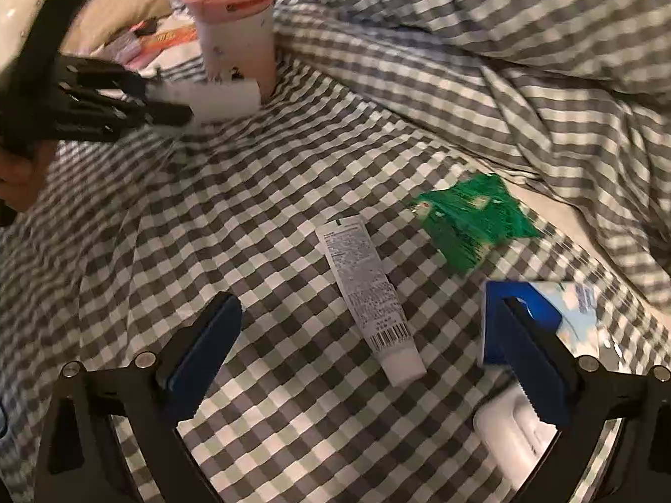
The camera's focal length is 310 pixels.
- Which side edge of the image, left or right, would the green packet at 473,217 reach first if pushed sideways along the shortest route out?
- right
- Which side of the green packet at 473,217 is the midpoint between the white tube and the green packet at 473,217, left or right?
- left
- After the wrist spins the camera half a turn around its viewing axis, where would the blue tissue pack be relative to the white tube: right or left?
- left
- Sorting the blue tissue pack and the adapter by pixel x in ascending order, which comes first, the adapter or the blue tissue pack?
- the adapter
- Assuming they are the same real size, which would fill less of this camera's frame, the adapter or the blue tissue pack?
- the adapter
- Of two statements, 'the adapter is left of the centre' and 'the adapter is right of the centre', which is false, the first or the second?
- the second
